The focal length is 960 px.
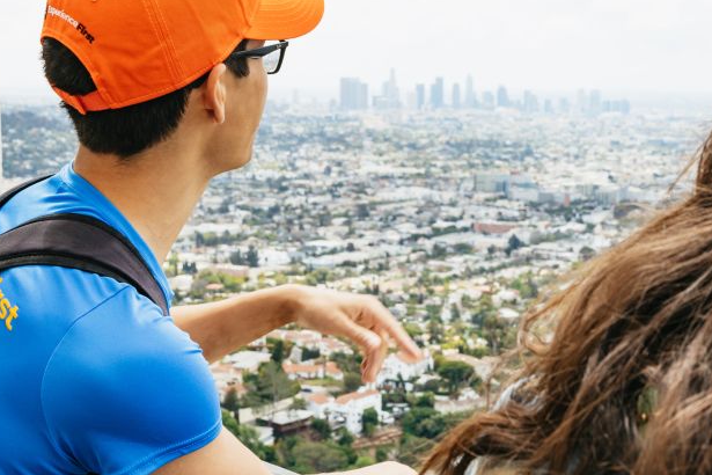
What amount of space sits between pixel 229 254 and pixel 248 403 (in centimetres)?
83

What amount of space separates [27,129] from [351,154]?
1.38m

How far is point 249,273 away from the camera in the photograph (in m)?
2.66

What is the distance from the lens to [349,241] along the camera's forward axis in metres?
3.03

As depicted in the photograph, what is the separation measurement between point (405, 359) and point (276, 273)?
1.38 meters

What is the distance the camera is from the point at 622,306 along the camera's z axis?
0.60 metres

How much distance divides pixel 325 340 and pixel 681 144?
1389 millimetres

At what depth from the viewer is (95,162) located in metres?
1.13

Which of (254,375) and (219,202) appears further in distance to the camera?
(219,202)

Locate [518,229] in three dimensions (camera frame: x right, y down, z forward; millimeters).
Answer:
(527, -24, 3089)

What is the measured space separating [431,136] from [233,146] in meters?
3.23

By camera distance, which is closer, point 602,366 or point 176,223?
point 602,366

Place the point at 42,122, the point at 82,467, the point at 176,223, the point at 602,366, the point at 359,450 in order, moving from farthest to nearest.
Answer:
the point at 42,122
the point at 359,450
the point at 176,223
the point at 82,467
the point at 602,366

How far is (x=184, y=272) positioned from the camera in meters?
2.62

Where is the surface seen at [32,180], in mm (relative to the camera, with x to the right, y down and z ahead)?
(-399, -72, 1215)

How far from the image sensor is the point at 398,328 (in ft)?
4.39

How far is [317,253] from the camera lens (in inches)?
115

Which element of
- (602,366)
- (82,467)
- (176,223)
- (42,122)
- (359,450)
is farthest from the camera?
(42,122)

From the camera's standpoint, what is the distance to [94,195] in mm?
1094

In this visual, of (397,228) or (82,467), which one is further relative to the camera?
(397,228)

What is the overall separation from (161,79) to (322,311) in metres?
0.45

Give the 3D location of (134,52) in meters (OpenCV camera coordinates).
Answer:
(-0.25, -0.21, 1.08)

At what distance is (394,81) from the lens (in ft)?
15.6
